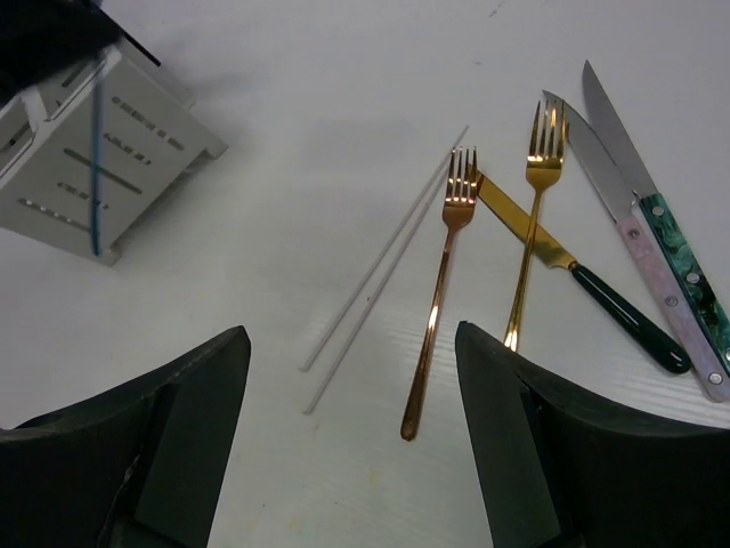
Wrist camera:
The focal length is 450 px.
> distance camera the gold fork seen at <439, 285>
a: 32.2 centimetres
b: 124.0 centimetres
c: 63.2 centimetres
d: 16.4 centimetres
a
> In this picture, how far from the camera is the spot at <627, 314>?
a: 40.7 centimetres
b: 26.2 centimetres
b
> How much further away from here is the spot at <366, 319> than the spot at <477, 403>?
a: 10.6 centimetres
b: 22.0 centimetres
b
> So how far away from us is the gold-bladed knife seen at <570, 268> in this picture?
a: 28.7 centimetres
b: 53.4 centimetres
a
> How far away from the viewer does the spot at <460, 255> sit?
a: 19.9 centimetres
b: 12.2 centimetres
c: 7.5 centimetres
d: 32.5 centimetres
d
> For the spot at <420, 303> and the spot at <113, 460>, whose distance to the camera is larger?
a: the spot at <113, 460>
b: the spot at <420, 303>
b
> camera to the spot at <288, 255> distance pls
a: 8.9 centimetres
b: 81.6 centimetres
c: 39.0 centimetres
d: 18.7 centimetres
c
